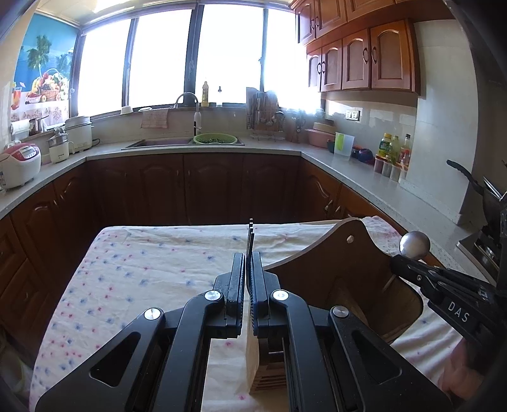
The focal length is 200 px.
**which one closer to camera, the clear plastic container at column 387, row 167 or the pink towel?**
the clear plastic container

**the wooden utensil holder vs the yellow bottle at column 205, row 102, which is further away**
the yellow bottle

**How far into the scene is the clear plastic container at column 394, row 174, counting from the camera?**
roughly 0.769 metres

